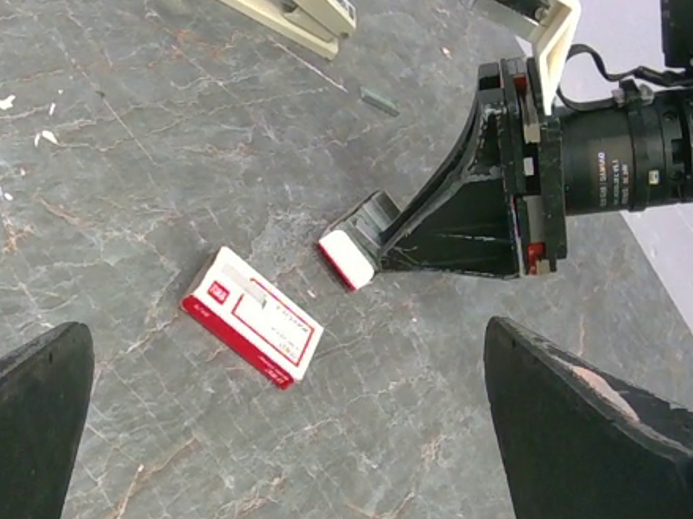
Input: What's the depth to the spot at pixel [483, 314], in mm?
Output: approximately 480 mm
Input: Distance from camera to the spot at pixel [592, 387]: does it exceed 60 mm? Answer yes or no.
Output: yes
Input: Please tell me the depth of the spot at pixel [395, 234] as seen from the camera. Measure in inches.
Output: approximately 15.6 in
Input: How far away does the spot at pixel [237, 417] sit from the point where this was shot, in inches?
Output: approximately 12.3 in
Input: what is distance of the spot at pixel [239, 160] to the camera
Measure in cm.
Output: approximately 39.3 cm
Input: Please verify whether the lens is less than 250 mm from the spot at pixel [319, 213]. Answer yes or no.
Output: no
